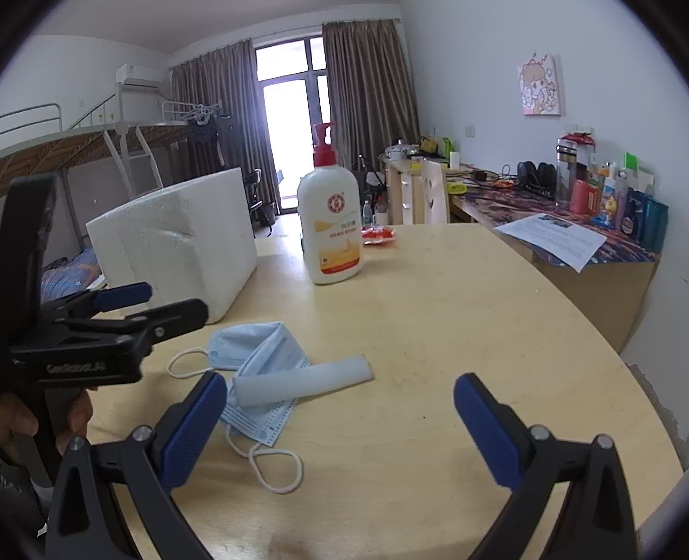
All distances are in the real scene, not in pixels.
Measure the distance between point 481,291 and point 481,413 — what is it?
25.9cm

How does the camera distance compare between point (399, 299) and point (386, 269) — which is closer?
point (399, 299)

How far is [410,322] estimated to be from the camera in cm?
27.2

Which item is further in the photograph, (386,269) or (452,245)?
(452,245)

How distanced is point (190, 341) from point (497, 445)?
30.3 centimetres

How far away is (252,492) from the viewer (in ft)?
0.417

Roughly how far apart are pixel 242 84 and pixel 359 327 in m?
3.987

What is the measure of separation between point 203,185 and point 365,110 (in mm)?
3489

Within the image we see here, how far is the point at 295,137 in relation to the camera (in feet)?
11.156

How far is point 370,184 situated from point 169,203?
2879mm

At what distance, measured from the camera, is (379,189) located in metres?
2.872

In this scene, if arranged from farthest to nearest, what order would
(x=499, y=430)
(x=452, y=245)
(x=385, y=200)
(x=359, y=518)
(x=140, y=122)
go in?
(x=385, y=200), (x=140, y=122), (x=452, y=245), (x=359, y=518), (x=499, y=430)

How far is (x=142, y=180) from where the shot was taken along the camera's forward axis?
8.592ft

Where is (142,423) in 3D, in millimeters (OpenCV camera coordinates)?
(-178, 123, 168)

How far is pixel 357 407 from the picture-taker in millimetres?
187

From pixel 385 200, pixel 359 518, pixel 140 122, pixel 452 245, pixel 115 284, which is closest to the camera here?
pixel 359 518

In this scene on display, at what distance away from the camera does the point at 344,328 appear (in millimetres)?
273

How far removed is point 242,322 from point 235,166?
11.823ft

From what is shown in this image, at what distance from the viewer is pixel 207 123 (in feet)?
7.686

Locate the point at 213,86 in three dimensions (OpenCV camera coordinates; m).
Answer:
(-1.788, -2.729, 2.806)

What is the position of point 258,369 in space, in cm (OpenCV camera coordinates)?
(-6.3, 6.6, 18.8)

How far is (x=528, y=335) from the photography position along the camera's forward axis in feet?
0.752

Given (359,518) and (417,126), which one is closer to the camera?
(359,518)
